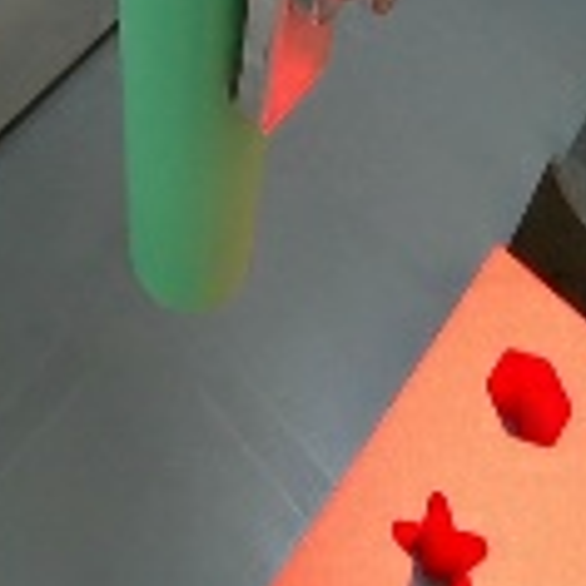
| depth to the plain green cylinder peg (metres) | 0.143 |
